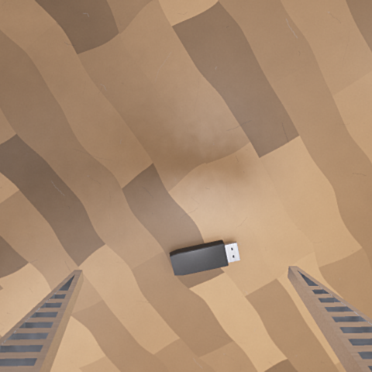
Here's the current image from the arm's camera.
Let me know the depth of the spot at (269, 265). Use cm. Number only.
24.6
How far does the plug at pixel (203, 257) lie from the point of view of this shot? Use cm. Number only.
23.2
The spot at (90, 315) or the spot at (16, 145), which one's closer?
spot at (16, 145)
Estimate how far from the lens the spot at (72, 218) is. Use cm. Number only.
22.4
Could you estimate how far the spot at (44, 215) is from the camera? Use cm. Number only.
22.2
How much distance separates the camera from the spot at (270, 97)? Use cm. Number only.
21.1
